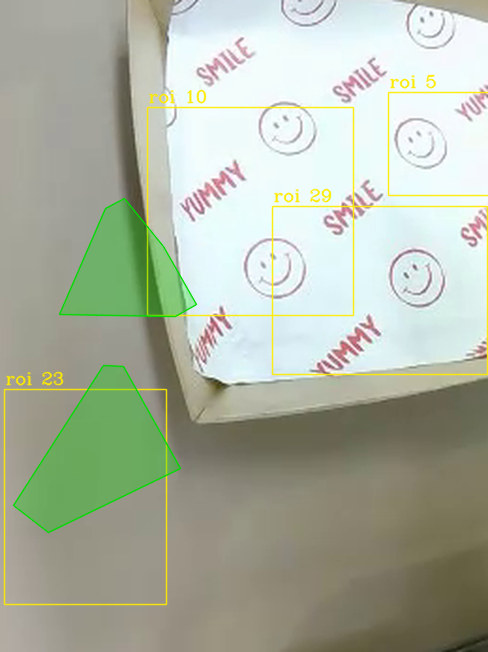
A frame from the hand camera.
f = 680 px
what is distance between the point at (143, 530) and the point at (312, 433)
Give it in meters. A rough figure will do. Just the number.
0.06
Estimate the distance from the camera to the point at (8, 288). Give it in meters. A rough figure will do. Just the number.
0.19
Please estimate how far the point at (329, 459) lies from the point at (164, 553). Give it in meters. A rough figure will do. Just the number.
0.05
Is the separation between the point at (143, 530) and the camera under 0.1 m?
No.
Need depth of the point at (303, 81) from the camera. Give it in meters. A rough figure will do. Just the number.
0.21
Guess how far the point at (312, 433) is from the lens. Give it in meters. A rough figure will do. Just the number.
0.19
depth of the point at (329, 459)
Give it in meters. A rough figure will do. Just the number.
0.19
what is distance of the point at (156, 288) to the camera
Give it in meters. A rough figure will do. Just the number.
0.20
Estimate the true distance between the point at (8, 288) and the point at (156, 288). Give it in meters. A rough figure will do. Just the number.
0.04
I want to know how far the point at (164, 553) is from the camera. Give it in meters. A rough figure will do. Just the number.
0.18
